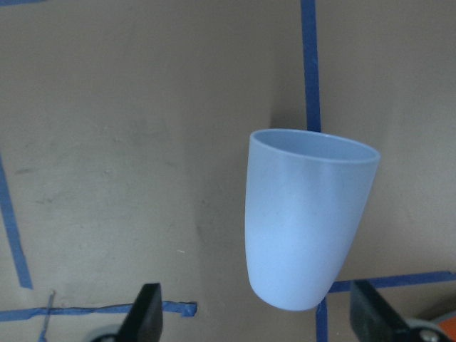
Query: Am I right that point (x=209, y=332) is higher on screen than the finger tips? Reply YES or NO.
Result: NO.
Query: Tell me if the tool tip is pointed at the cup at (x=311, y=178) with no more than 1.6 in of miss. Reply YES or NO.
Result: NO
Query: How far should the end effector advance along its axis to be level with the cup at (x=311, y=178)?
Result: About 0.025 m.
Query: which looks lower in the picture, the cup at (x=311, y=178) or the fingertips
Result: The fingertips.
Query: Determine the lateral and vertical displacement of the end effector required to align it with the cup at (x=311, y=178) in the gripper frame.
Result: Right by 0.032 m / up by 0.052 m.
